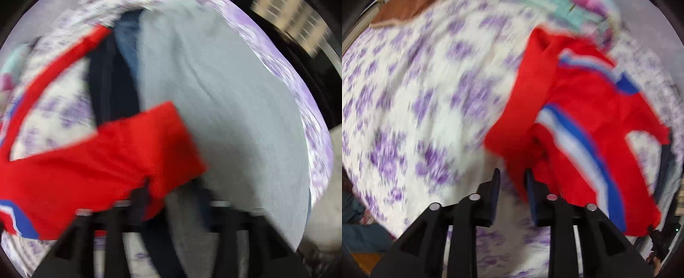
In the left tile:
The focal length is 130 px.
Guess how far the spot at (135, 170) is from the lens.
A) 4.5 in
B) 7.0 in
A) 4.5 in
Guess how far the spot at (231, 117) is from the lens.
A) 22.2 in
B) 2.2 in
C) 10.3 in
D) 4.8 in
D) 4.8 in
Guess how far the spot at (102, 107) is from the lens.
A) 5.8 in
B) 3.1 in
A) 5.8 in
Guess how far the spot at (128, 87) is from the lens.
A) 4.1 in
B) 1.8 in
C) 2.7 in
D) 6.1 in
D) 6.1 in
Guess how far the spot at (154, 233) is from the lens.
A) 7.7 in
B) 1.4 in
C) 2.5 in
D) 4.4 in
D) 4.4 in
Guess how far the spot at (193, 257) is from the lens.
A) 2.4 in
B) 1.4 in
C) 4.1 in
C) 4.1 in
